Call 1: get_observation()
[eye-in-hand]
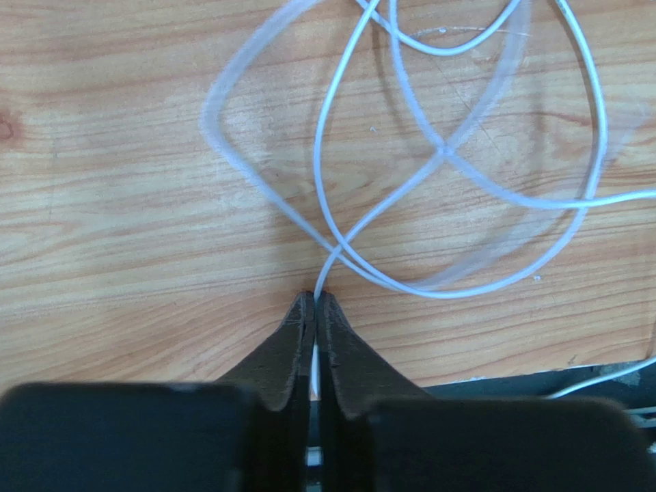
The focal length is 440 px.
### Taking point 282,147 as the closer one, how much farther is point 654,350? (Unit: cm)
That's about 2.2 cm.

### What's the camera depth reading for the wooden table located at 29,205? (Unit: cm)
Estimated at 14.2 cm.

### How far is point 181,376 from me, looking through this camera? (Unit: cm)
16.4 cm, roughly.

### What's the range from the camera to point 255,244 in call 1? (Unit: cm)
Depth: 14.6 cm.

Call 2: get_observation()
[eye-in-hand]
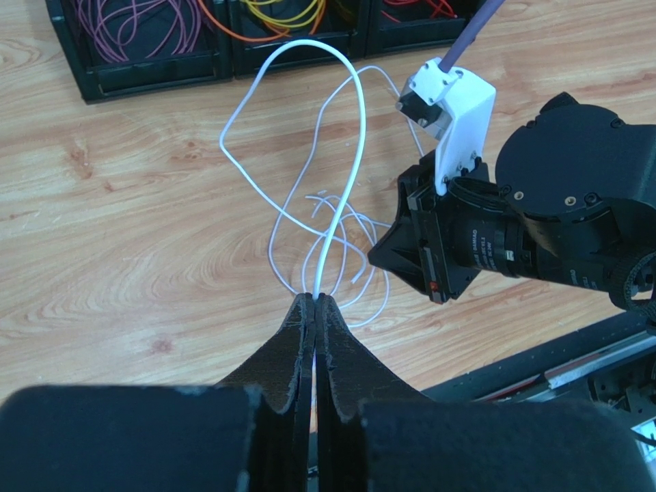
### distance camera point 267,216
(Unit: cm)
40.5 cm or so.

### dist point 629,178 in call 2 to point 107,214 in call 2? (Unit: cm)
Approximately 36.0 cm.

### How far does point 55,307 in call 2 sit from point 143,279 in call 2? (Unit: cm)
It's about 7.2 cm.

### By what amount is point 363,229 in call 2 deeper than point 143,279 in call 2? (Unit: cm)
Point 363,229 in call 2 is 5.7 cm farther back.

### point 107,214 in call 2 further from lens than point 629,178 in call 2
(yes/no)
yes

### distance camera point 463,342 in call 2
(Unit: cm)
Estimated at 45.1 cm.

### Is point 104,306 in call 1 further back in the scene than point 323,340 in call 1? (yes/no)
yes

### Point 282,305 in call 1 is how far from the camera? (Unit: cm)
The depth is 15.3 cm.

